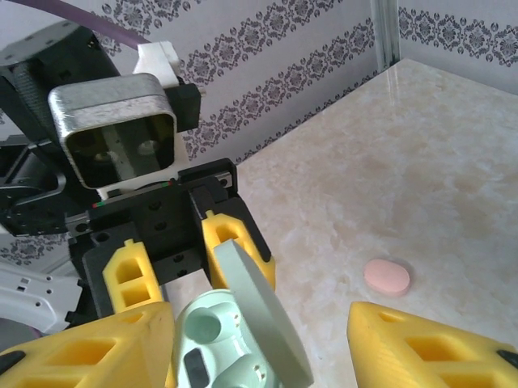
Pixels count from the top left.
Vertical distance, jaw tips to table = 35.0 cm
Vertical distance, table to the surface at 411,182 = 0.0 cm
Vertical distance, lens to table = 43.7 cm
